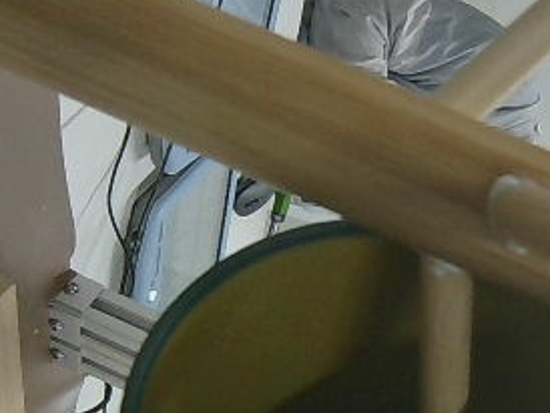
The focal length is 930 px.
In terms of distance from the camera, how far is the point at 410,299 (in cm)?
18.1

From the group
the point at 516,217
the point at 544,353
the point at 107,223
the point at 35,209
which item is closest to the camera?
the point at 516,217

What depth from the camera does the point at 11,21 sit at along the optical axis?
0.17 metres

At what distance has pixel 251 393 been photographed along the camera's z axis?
0.613 ft

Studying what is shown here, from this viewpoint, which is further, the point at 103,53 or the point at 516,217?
the point at 103,53

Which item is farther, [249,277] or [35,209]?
[35,209]

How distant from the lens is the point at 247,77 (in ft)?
0.53

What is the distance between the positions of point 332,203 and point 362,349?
4.0 cm

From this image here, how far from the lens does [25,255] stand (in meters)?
0.57

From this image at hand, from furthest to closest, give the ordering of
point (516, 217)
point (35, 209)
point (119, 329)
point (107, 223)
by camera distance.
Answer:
point (107, 223) > point (119, 329) > point (35, 209) > point (516, 217)

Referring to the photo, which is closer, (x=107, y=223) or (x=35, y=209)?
(x=35, y=209)

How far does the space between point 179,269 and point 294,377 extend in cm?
94.7

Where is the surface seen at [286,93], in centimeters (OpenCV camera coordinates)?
(0.2, -1.9, 15.9)

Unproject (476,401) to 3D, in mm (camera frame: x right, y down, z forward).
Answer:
(40, 39, 182)

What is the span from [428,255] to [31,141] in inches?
15.52

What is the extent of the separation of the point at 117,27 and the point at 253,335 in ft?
0.20

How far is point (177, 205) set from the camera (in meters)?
1.03

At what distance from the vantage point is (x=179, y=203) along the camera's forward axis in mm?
1035

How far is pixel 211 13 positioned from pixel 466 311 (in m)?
0.07

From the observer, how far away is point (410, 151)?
0.505 feet

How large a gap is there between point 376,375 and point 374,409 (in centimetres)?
1.1

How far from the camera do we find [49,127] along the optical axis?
0.53 metres

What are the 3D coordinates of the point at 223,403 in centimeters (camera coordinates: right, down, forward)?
(-1.0, 3.9, 18.3)
